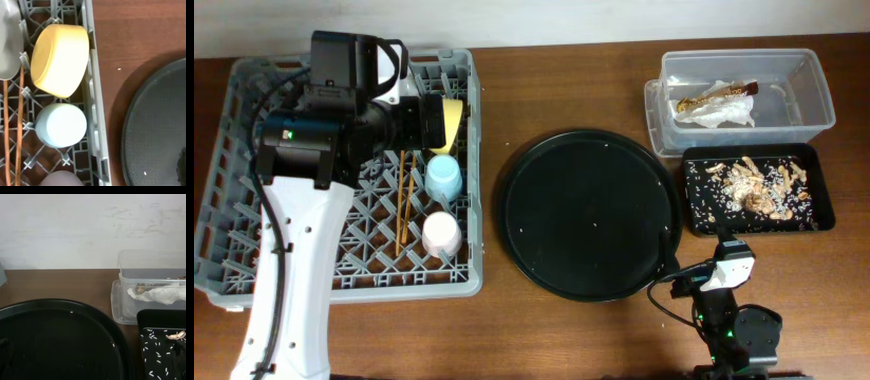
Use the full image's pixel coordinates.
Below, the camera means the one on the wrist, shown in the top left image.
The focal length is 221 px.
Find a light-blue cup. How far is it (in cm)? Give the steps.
Location: (61, 124)
Edge pixels: (60, 103), (60, 147)
Span in the image = 147 − 103 = 44 px
Physical span ≈ 6.1 cm
Distance from the camera = focal length × physical span ÷ span in the image = 221 × 6.1 ÷ 44 = 30.6 cm
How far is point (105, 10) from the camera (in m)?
0.46
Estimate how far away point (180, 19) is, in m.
0.47
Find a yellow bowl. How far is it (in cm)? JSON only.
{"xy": [61, 59], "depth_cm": 29.4}
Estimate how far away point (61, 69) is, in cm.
29.6
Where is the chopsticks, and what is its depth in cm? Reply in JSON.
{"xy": [19, 137], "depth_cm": 37.1}
